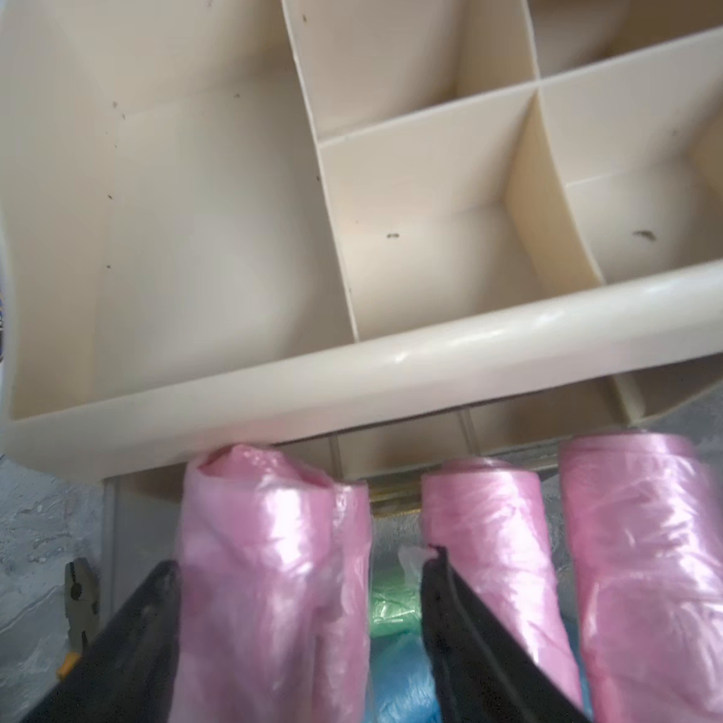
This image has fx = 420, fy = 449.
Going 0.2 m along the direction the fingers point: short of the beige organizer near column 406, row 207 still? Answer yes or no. no
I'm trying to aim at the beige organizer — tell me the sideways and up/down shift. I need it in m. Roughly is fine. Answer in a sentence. The planar move that aligns the end effector with the beige organizer is 0.03 m right and 0.07 m up.
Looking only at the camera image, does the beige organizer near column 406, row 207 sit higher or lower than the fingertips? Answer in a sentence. The beige organizer near column 406, row 207 is higher in the camera image.
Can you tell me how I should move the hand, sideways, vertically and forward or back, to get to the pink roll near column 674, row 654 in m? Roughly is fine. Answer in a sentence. Along the gripper's own axes, the pink roll near column 674, row 654 is offset from the fingertips by 0.09 m right, 0.02 m down and 0.00 m back.
